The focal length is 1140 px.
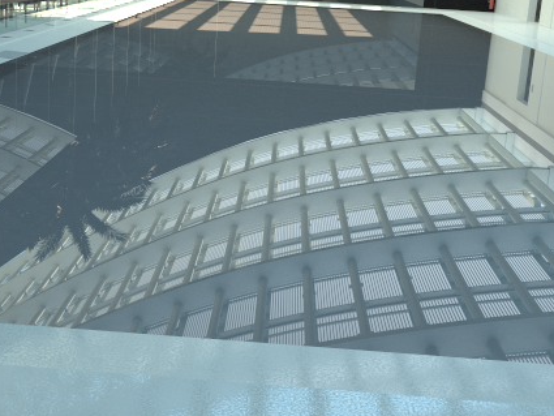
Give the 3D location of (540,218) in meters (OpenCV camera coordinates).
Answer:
(1.68, 0.08, 7.41)

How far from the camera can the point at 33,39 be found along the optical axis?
18182 mm

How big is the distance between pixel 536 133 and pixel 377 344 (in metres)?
7.10

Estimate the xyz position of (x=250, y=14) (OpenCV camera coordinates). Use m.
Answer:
(-0.70, -5.01, 30.31)

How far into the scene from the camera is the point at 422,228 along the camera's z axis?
6.88 meters

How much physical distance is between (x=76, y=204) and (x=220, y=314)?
2.24 m

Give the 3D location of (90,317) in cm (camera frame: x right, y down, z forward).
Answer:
(-79, 46, 476)

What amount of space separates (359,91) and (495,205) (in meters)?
6.42

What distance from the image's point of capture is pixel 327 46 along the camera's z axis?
69.1 ft

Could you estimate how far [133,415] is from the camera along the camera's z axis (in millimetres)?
3660

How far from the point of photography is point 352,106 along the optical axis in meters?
12.6

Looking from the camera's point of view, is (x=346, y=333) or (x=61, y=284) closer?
(x=346, y=333)

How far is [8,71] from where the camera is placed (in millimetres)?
13761

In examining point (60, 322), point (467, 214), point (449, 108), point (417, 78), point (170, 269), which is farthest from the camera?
point (417, 78)

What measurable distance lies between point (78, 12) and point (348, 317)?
70.2 feet

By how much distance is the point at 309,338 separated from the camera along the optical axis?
471cm

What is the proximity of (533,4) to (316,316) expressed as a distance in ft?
105

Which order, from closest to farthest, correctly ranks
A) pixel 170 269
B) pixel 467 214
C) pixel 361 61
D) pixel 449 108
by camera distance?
pixel 170 269 < pixel 467 214 < pixel 449 108 < pixel 361 61

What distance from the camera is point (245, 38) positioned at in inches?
854

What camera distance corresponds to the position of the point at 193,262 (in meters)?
5.75

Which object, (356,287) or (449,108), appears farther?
(449,108)

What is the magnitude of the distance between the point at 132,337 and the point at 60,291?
0.70 m

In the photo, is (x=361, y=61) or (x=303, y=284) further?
(x=361, y=61)
